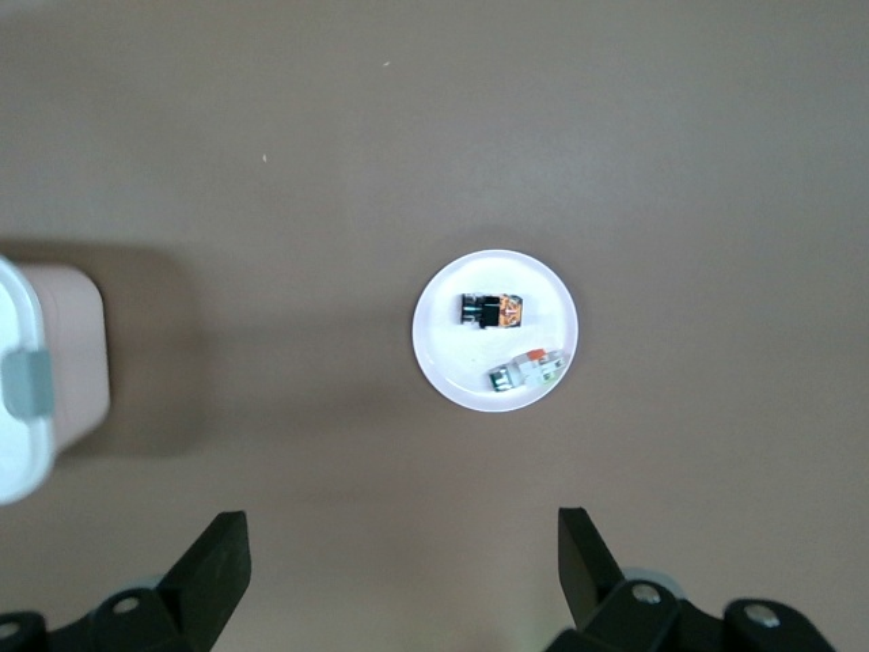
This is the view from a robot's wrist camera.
[INFO] sideways alignment to the switch seen at column 528, row 368: right: 11.6 cm
[INFO] the switch seen at column 528, row 368 depth estimate: 58.3 cm
